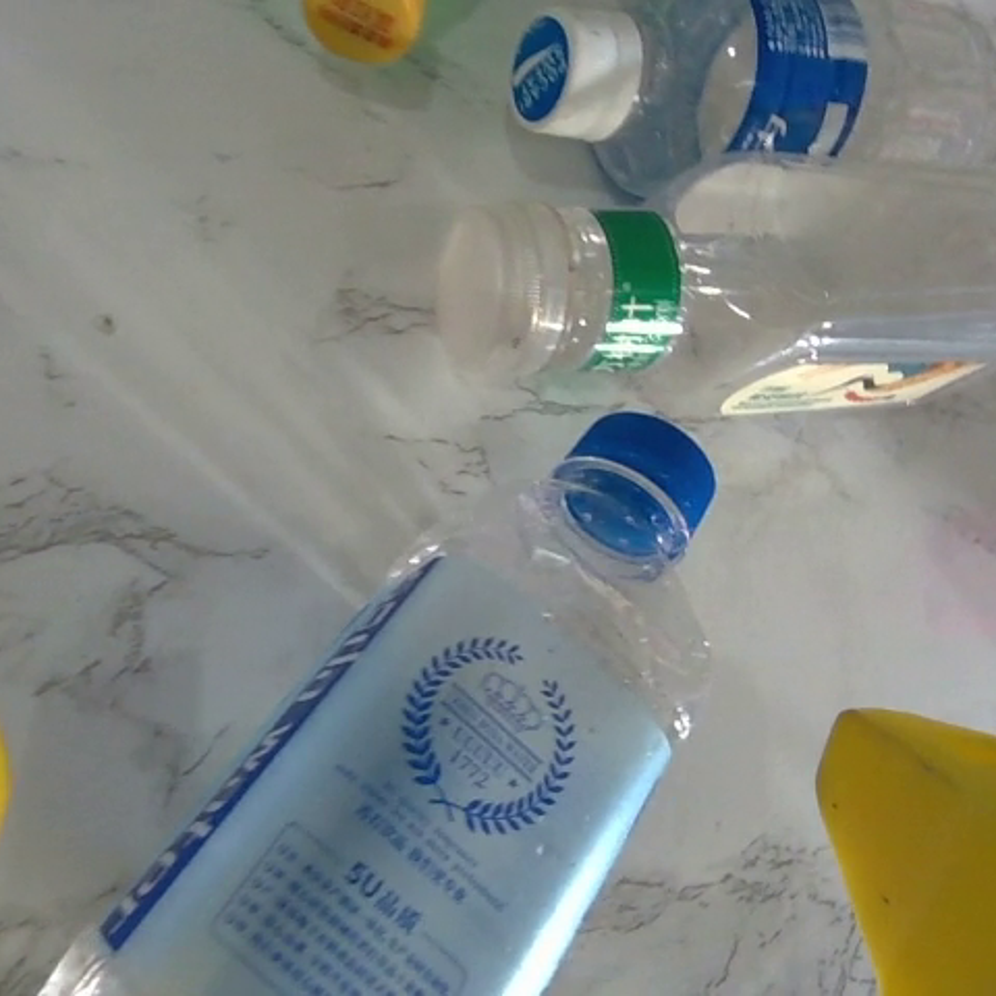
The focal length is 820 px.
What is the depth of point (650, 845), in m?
0.191
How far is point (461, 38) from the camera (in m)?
0.245
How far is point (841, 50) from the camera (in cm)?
21.0
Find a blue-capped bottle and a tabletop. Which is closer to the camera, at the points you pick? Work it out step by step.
Blue-capped bottle: pixel (449, 766), depth ≈ 11.8 cm
Tabletop: pixel (57, 416), depth ≈ 16.6 cm
Comparison: 11.8 < 16.6
Answer: blue-capped bottle
